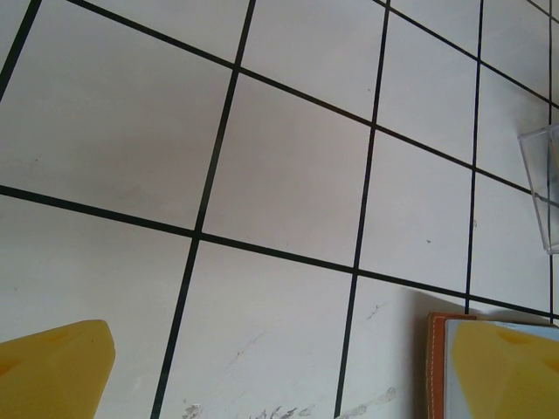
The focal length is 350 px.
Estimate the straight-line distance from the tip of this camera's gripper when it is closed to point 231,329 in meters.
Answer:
0.092

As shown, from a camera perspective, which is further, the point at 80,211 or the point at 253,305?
the point at 253,305

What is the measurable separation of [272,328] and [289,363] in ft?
0.071

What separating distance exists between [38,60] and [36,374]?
0.501ft

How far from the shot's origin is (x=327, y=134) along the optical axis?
21.9 cm

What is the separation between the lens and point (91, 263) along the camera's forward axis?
0.157 m

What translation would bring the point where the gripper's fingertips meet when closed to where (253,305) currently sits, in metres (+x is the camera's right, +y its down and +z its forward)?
(-0.014, 0.016, 0.091)

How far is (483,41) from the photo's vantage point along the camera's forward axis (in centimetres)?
30.1

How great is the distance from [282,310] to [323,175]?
0.085 m

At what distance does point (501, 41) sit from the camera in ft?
1.022

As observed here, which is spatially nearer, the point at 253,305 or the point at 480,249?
the point at 253,305

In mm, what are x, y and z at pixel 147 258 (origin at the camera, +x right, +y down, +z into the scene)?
(-63, 23, 166)

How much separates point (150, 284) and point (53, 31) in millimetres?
130

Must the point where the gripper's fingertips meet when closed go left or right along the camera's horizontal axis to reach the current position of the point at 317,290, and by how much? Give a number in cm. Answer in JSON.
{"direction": "right", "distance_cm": 2.2}

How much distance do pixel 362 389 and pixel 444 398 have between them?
4.9 cm

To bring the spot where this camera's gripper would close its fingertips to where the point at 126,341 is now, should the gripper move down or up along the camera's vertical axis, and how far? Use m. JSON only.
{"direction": "down", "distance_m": 0.026}

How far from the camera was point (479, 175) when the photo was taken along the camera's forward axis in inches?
10.77

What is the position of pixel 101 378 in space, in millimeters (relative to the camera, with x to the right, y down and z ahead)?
(-46, 44, 90)

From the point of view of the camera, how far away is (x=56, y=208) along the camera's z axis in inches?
6.07

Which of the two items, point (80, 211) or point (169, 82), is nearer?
point (80, 211)

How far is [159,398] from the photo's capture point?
0.160m

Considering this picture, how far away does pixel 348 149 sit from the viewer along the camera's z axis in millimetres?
224

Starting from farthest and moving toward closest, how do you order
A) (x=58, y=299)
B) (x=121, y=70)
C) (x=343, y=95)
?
(x=343, y=95) > (x=121, y=70) > (x=58, y=299)

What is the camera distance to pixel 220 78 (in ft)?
0.642

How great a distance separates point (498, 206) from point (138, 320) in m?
0.276

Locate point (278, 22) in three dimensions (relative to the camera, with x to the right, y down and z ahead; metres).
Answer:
(0.000, -0.120, 0.217)

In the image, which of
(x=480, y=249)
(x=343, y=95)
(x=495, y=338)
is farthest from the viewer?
(x=480, y=249)
